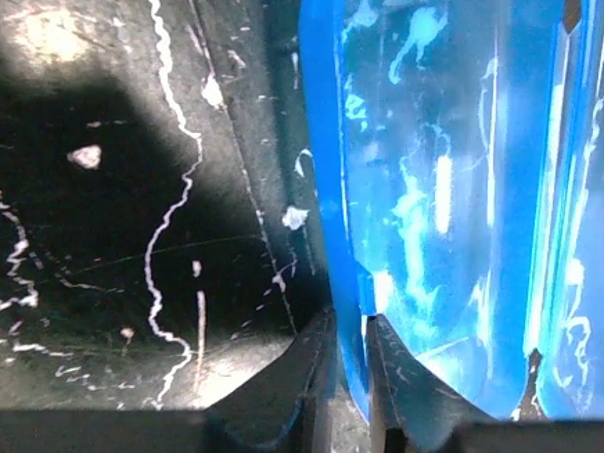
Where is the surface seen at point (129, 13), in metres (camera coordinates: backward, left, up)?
(-0.100, 0.030, 0.037)

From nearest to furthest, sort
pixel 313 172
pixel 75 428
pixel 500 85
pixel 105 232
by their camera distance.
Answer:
pixel 75 428 < pixel 105 232 < pixel 313 172 < pixel 500 85

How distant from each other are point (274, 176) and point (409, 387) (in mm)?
59

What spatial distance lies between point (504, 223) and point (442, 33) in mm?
71

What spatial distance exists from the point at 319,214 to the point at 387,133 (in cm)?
2.7

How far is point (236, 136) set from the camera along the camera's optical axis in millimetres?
118

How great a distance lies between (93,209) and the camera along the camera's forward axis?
4.28 inches

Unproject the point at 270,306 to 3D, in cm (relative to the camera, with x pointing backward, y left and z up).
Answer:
(-13.9, 0.8, -2.1)

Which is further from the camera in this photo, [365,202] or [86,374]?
[365,202]

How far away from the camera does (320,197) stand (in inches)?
5.32

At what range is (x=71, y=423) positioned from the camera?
3.4 cm

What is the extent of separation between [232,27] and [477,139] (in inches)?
3.21

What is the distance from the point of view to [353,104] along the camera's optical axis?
0.130 meters

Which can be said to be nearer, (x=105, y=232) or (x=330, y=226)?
(x=105, y=232)

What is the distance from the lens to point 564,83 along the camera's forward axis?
167 millimetres

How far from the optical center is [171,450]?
0.033 metres

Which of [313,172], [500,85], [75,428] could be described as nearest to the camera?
[75,428]

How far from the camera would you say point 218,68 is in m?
0.111

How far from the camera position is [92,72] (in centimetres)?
10.0

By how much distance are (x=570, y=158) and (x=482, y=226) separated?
44 mm

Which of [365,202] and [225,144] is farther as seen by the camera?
[365,202]

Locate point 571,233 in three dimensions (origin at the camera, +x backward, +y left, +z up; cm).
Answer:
(-20.0, -10.5, -0.2)

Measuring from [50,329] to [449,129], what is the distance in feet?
0.360
